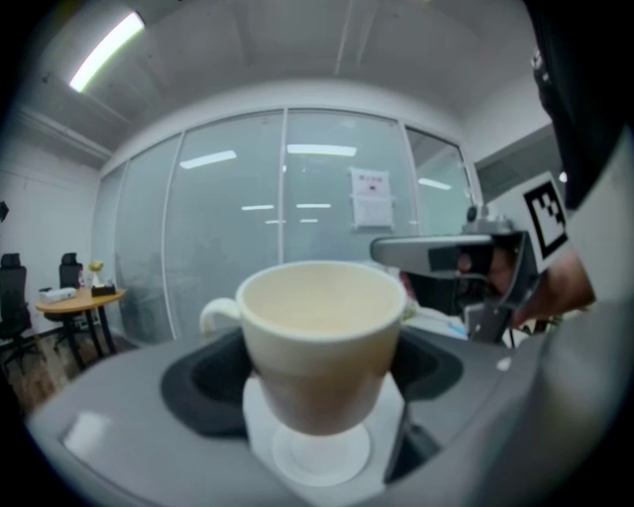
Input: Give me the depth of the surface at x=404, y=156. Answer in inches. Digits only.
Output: 41.9
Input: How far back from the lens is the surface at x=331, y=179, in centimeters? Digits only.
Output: 101.5
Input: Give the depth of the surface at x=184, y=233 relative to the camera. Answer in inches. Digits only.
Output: 37.1
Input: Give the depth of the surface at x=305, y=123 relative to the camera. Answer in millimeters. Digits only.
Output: 1007
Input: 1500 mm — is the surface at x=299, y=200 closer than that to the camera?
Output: Yes.
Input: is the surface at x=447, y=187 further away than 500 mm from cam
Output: Yes.
